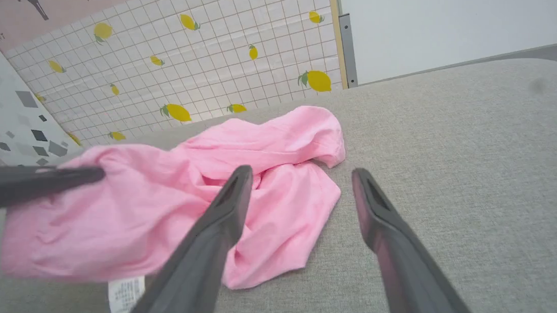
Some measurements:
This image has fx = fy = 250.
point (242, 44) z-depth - 0.857 m
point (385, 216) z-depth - 0.082 m
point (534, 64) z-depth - 0.327 m
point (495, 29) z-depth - 0.882 m
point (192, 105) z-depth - 1.022 m
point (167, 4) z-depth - 0.806 m
